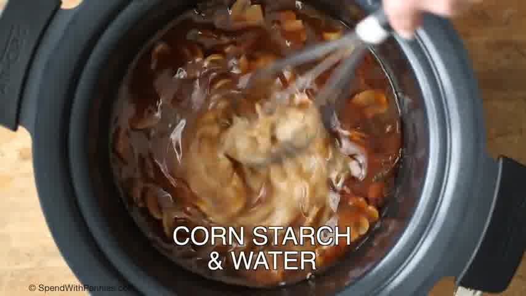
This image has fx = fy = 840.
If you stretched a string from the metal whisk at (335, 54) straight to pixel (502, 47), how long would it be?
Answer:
Somewhere around 13.9 cm.
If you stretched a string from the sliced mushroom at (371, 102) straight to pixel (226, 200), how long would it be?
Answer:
Somewhere around 14.1 cm.
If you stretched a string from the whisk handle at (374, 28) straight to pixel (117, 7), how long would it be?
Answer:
Somewhere around 18.3 cm.
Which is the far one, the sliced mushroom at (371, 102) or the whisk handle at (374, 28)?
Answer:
The sliced mushroom is the more distant one.
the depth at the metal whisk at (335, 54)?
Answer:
Approximately 66.2 cm.
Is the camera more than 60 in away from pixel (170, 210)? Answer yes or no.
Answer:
no
